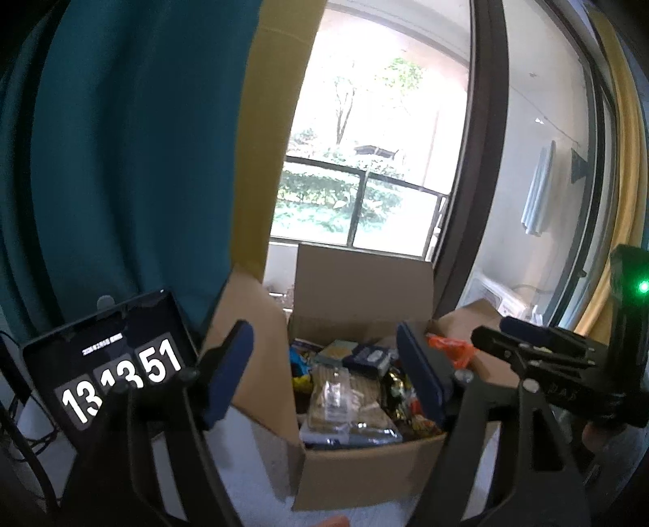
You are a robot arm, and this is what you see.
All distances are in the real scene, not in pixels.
Please determine how far apart the point at (376, 283) and the point at (441, 172) are. A rough figure will do. Say it as you would aloud.
=> two hundred ten centimetres
Find the distance between the point at (383, 273) and the point at (357, 455). A rough figure will do. Say it as you would aloud.
=> thirty-one centimetres
Is the gap between the camera and the point at (441, 172) smaller than 100 centimetres?
=> nope
distance from the point at (328, 119) to the point at (125, 321)? A rough figure will do. Say it as you would aloud.
=> one hundred eighty-eight centimetres
Which object lies further away from the lens, the point at (125, 321) or the point at (383, 273)?
=> the point at (383, 273)
